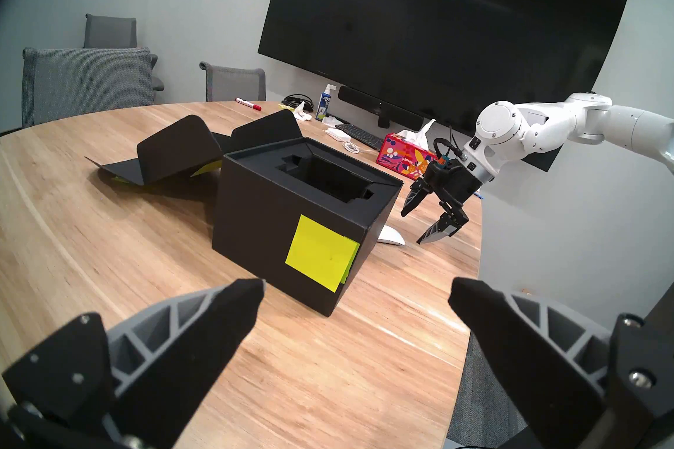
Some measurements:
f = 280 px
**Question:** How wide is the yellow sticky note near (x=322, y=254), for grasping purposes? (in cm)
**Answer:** 8 cm

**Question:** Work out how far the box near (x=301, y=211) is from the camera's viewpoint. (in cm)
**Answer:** 34 cm

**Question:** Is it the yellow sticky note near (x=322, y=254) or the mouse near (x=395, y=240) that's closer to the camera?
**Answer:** the yellow sticky note

